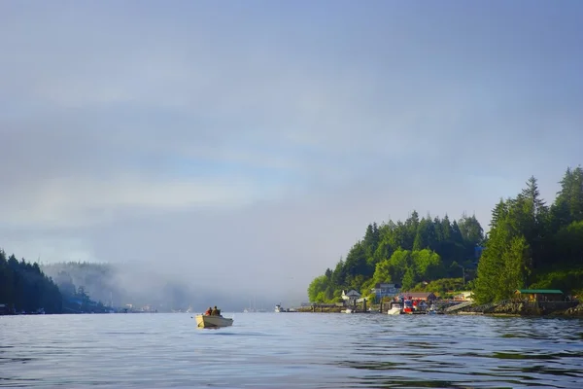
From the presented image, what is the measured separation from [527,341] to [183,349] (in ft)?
97.4

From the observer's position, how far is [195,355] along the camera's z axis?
4572 cm

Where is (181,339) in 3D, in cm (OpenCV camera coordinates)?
(-1177, 1550, 6944)

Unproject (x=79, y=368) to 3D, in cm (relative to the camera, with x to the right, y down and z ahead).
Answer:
(-1197, 978, 3669)

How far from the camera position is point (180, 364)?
38531 millimetres

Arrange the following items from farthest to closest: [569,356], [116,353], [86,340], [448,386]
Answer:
[86,340], [116,353], [569,356], [448,386]

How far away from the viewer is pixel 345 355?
44.8 m

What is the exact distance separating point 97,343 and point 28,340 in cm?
1063

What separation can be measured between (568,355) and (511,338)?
2088 centimetres

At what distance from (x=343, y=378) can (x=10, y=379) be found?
51.3ft

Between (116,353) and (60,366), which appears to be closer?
(60,366)

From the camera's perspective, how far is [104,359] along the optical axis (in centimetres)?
4281

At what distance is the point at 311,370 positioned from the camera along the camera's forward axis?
34.4 metres

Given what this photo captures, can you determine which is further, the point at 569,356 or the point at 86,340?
the point at 86,340

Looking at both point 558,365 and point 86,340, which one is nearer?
point 558,365

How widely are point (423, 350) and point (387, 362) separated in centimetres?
1055

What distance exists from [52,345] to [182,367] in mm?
27967

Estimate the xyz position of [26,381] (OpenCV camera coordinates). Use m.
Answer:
(-12.15, 8.58, 29.86)

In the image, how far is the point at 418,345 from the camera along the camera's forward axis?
178 ft

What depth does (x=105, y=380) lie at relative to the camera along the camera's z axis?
3023 cm

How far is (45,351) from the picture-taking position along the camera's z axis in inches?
2012

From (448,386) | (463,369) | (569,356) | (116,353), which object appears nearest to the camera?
(448,386)

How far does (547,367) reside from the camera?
1359 inches
